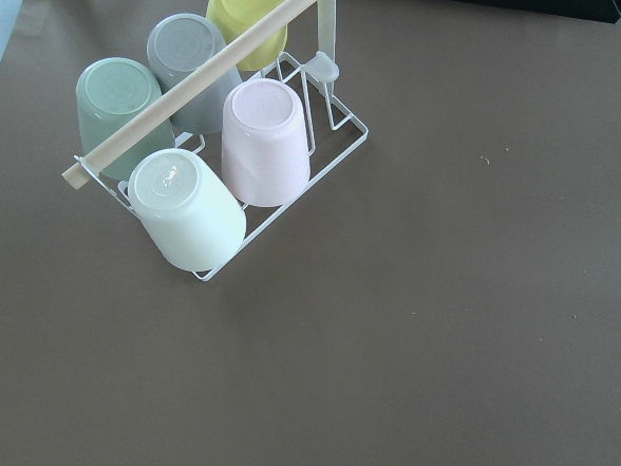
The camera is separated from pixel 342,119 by 512mm.
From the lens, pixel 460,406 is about 448mm away.
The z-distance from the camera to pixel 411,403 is 449mm.
